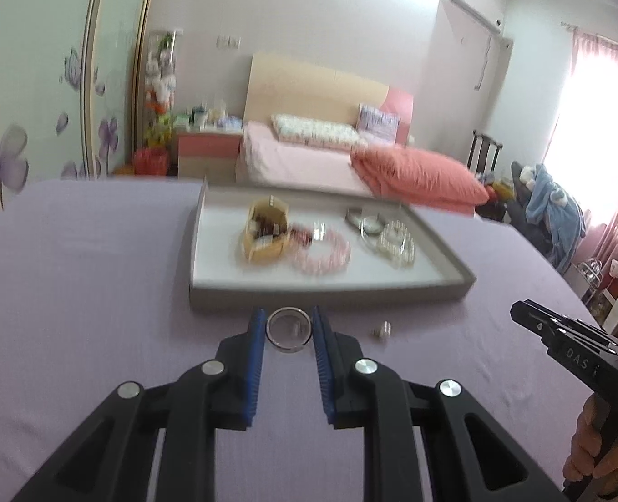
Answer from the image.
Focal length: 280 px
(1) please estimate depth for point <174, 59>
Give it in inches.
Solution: approximately 56.6in
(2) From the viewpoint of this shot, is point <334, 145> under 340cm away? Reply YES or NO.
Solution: YES
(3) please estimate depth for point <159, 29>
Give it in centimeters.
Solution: approximately 130.6cm
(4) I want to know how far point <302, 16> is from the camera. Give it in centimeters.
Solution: approximately 160.8cm
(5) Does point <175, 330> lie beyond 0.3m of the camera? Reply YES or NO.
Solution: NO
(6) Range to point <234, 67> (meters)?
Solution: approximately 1.737m
